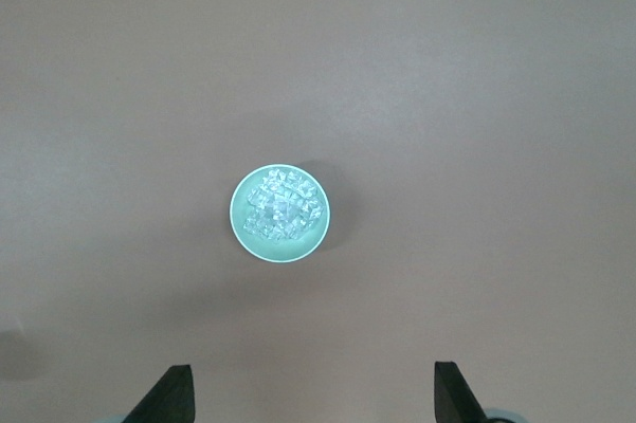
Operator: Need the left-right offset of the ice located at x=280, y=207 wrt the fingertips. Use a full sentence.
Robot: With respect to the gripper tips, the lateral displacement of the ice located at x=280, y=207 is 2.8 inches left.
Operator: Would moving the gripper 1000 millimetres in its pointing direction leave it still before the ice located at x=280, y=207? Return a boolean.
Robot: false
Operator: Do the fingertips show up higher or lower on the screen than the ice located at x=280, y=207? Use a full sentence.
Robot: In the shot, the fingertips appear lower than the ice located at x=280, y=207.
